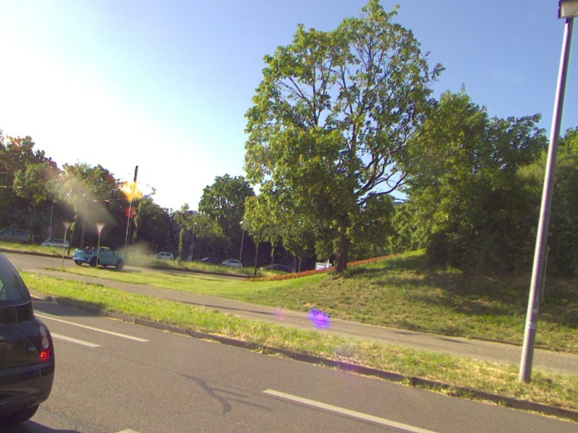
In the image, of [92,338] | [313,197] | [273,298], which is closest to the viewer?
[92,338]

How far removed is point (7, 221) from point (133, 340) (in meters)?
68.0

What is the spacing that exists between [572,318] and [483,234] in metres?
4.90

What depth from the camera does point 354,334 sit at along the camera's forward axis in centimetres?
1480

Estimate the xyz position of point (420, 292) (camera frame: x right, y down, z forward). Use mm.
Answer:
(4673, 2675, 20754)

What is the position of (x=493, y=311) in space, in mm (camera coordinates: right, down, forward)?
(6259, 2896, 18228)

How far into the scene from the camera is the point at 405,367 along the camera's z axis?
33.1 ft

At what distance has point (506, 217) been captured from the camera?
21.5 m

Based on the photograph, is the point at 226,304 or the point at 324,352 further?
the point at 226,304

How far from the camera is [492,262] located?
2163 centimetres

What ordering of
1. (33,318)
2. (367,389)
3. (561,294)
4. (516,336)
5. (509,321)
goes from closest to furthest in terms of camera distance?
(33,318)
(367,389)
(516,336)
(509,321)
(561,294)

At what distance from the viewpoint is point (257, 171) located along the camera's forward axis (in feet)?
72.2

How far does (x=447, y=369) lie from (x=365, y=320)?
24.5ft

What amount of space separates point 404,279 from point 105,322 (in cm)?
1377

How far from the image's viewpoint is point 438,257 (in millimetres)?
23558

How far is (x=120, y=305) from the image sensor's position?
542 inches

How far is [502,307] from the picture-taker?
18.5 metres

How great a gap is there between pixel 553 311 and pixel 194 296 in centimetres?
1295

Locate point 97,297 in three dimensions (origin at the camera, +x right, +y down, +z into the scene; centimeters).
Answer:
(-537, 219, 1485)

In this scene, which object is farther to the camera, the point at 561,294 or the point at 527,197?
the point at 527,197

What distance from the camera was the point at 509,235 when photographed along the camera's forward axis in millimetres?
21223

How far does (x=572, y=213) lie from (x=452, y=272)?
428 centimetres

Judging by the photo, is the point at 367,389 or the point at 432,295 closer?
the point at 367,389
